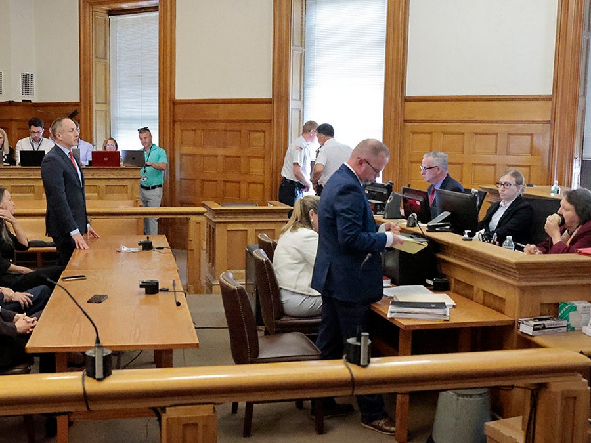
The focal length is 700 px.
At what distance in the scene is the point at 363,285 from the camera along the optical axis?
3412 mm

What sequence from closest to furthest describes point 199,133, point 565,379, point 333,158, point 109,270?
point 565,379 < point 109,270 < point 333,158 < point 199,133

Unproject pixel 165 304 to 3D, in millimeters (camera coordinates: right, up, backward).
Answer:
(-624, -396, -3325)

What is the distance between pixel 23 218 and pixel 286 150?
3450mm

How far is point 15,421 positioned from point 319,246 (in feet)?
5.93

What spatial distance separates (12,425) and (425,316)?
2154 millimetres

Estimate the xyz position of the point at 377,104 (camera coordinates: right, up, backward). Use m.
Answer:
(0.99, 1.42, -8.43)

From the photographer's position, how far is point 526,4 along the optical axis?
24.5 feet

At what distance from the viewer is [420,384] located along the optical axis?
1674 mm

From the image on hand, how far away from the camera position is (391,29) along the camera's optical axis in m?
8.06

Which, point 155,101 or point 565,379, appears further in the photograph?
point 155,101

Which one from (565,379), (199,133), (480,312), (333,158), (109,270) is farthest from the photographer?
(199,133)

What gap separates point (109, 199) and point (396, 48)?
3806 millimetres

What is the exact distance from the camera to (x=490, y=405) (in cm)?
336

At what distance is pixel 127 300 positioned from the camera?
3373 millimetres

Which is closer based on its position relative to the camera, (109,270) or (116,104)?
(109,270)

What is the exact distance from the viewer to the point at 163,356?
312 centimetres

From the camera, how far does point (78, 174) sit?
4.78 meters

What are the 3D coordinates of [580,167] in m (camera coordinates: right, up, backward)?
(3.07, 0.58, -7.56)

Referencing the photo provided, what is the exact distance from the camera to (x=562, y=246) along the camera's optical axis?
161 inches

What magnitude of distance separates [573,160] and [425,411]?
4536mm

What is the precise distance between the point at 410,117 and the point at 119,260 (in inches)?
184

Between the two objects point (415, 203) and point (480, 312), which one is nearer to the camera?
point (480, 312)
